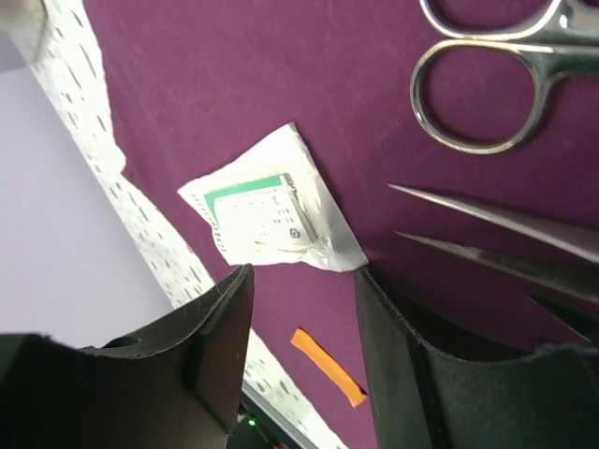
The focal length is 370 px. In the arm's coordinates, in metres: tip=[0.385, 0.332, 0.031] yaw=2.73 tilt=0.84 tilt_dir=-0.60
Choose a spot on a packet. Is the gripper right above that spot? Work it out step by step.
Packet: pixel (271, 215)
Where the gripper would land: (325, 259)
Offset right in the picture: about -0.028 m
Offset up in the picture: about 0.010 m
Picture right, in the arm's axes = (cos(yaw), sin(yaw)) = (cos(2.73), sin(2.73)) = (-0.916, 0.400)
Picture up, in the arm's axes = (-sin(yaw), cos(yaw)) = (-0.400, -0.916)
Move = offset right * picture right + offset up * picture up = -0.028 * (-0.916, 0.400) + 0.010 * (-0.400, -0.916) = (0.022, -0.020) m
Target = tip + move = (0.385, 0.332) + (0.022, -0.020) = (0.407, 0.312) m
Distance to move = sqrt(0.022^2 + (-0.020)^2) = 0.030 m
Lined up (within 0.02 m)? 0.030 >= 0.02, so no
